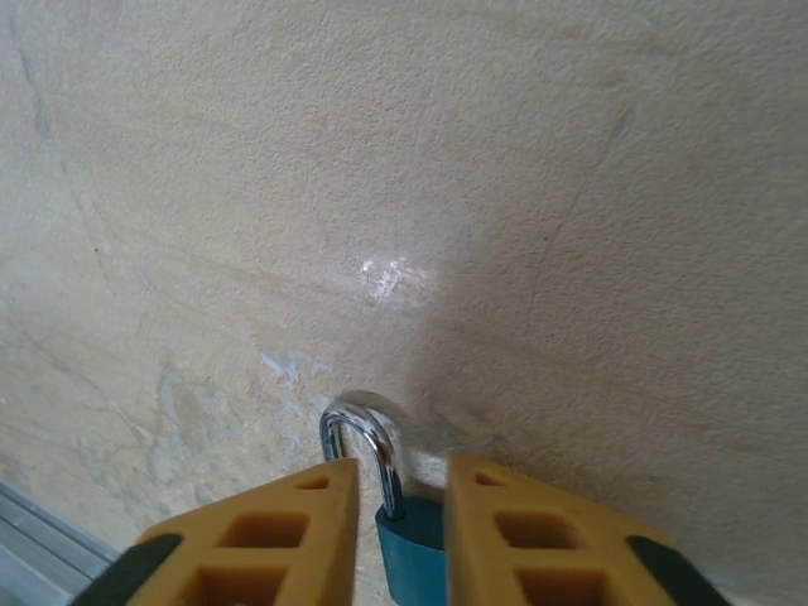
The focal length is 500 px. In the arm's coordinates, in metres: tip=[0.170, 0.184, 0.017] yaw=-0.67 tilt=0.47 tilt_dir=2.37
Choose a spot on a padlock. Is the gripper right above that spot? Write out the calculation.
Padlock: at (408, 520)
Where the gripper would land: (424, 450)
Error right in the image ≈ -0.001 m
Error up in the image ≈ -0.015 m
Image right, in the arm's axes = (cos(yaw), sin(yaw)) = (cos(-0.67), sin(-0.67)) = (0.784, -0.621)
Image up, in the arm's axes = (-sin(yaw), cos(yaw)) = (0.621, 0.784)
Move = error right × image right + error up × image up = -0.001 × (0.784, -0.621) + (-0.015) × (0.621, 0.784) = (-0.010, -0.011) m
Goal = tip + move = (0.170, 0.184) + (-0.010, -0.011) = (0.160, 0.173) m
Distance to move = √((-0.010)² + (-0.011)²) = 0.015 m
Lined up (within 0.02 m)? 0.015 < 0.02, so yes
